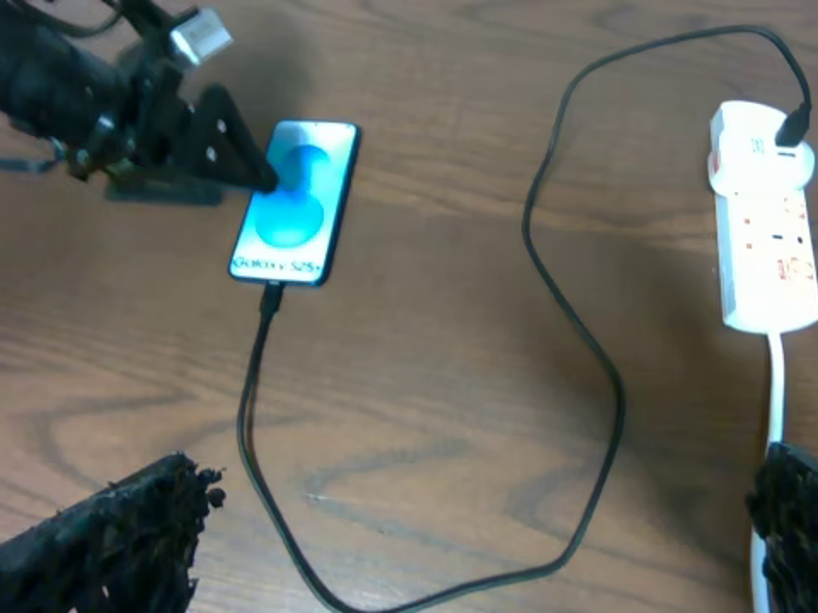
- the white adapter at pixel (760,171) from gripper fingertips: 40 centimeters
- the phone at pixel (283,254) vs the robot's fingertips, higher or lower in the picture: higher
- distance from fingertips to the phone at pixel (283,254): 36 centimeters
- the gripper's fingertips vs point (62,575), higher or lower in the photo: higher
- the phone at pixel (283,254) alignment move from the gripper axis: 14 centimeters left, 7 centimeters down
